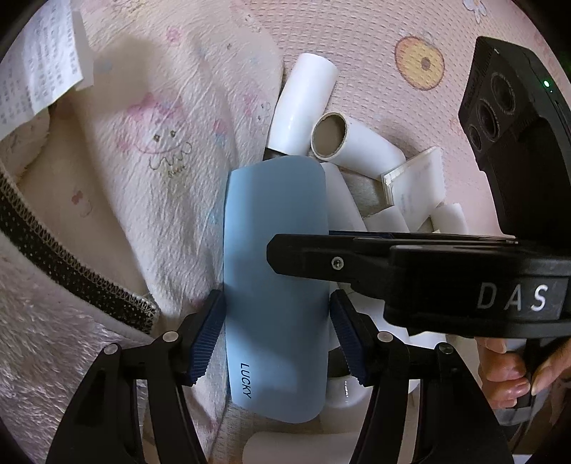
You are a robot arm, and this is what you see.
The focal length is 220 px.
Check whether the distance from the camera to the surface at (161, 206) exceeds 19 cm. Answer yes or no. No.
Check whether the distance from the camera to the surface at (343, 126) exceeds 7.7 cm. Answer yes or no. Yes.
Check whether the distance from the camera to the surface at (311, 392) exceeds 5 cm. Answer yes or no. Yes.
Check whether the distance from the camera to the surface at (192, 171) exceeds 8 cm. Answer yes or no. Yes.
